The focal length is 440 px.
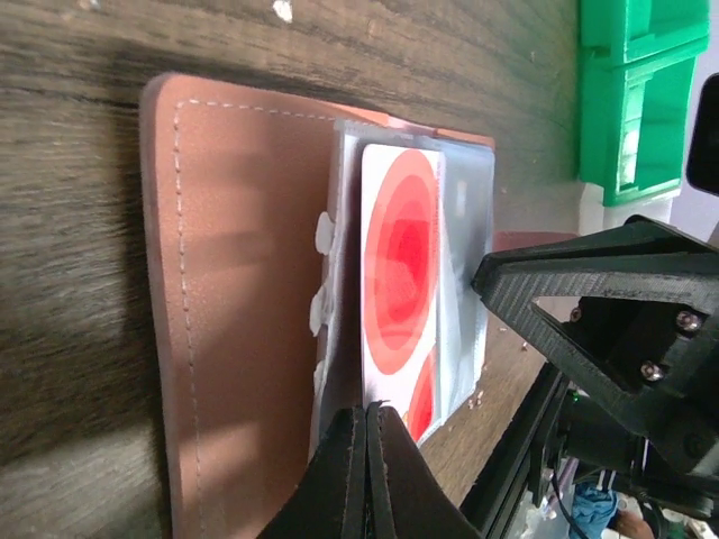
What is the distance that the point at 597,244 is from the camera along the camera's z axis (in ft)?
0.53

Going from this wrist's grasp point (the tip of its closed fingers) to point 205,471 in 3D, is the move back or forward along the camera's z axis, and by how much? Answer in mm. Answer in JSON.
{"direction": "back", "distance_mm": 18}

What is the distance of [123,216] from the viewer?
0.207 ft

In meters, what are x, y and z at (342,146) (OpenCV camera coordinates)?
(-0.004, -0.024, 0.083)

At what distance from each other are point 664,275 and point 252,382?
128 mm

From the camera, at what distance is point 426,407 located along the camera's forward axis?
0.13 meters

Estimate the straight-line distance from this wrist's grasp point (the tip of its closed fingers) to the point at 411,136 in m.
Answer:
0.07

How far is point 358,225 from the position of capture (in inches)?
3.55

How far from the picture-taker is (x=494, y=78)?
187 mm

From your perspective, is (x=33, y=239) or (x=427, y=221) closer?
(x=33, y=239)

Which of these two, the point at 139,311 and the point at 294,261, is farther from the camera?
the point at 294,261

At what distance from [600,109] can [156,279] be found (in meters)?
0.38

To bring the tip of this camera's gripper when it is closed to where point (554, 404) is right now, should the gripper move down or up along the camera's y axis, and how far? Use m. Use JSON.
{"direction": "down", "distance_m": 0.085}

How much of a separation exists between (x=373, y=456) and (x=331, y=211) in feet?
0.15

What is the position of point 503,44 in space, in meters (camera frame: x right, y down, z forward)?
(0.061, -0.101, 0.192)

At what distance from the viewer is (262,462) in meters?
0.09

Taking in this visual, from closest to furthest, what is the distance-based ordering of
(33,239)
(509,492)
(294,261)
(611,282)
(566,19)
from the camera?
1. (33,239)
2. (294,261)
3. (611,282)
4. (566,19)
5. (509,492)

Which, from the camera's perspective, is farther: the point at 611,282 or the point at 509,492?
the point at 509,492

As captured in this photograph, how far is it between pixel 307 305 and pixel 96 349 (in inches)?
1.61

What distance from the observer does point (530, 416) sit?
0.36 meters

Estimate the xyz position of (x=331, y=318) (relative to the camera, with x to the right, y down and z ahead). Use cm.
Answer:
(-0.6, 0.9, 8.9)

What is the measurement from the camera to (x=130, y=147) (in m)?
0.06

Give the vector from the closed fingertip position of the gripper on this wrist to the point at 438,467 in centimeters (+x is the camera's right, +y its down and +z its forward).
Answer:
(3.2, 4.9, 9.4)

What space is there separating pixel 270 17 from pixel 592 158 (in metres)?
0.37

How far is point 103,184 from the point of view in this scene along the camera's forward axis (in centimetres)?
6.0

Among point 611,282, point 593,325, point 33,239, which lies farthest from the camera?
point 593,325

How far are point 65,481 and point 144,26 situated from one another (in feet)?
0.21
